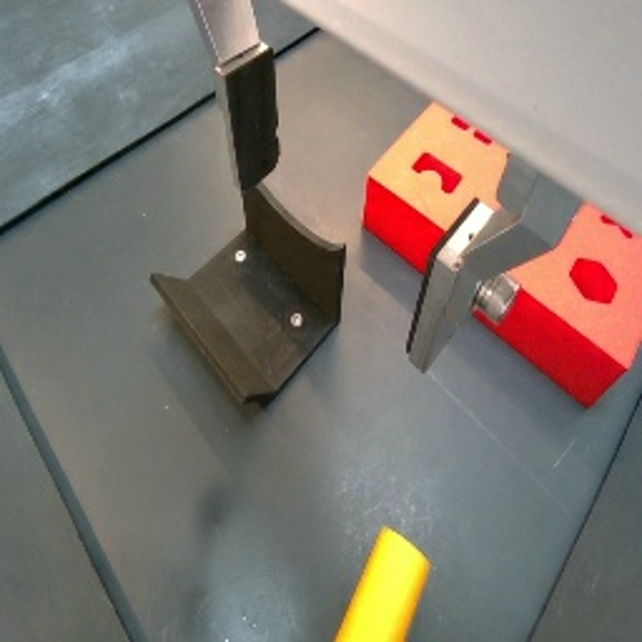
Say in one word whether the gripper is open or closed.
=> Open
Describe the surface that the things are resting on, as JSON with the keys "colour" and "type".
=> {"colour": "dark grey", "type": "flat, smooth panel"}
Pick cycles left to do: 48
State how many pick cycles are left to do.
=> 48 pick cycles
So how far away from us is the fixture at <252, 314> in this picture? Answer in a sentence.
=> From the viewpoint of this photo, the fixture at <252, 314> is 340 millimeters away.
From the camera, how far is the spot at <244, 387>? Answer in a sentence.
=> From where the picture was taken, the spot at <244, 387> is about 282 millimeters away.
Depth reading at the spot at <264, 422>? Answer in a sentence.
=> The spot at <264, 422> sits 306 millimeters from the camera.
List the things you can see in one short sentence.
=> There is a black bracket-like holder with two screws, a red block with shaped cutouts, part of a yellow object, and the gripper's two metal fingers.
